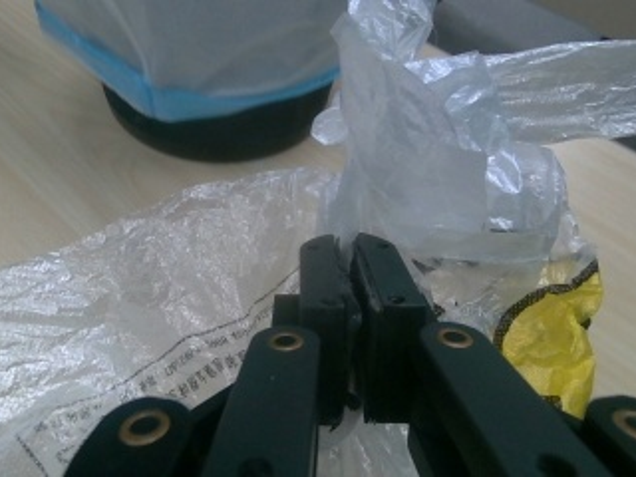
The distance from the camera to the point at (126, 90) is 25.6 centimeters.
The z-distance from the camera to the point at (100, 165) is 30.5 centimeters.
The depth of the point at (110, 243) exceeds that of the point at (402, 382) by 15.9 centimeters.
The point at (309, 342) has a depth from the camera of 7.2 centimeters.
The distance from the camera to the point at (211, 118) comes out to 28.9 centimeters.
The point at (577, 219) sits 34.9 centimeters from the camera.
